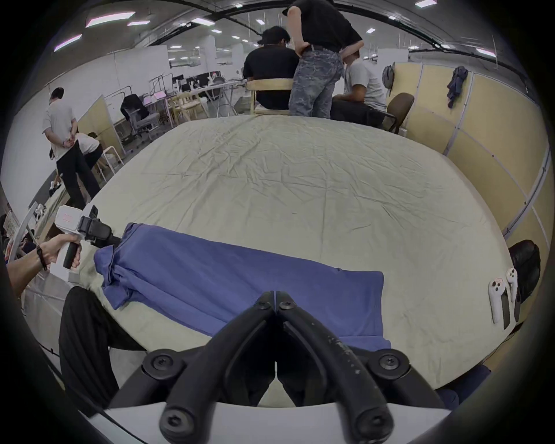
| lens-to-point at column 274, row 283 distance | 24.0 cm |
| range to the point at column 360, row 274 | 24.0 cm |
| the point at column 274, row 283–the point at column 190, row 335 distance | 15.9 cm |
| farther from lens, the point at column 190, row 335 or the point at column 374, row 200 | the point at column 374, row 200 |
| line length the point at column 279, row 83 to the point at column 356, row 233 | 120.0 cm |
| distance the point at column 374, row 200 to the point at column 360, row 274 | 21.5 cm |
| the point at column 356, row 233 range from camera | 30.2 cm |
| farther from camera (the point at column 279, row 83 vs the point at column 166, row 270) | the point at column 279, row 83 |
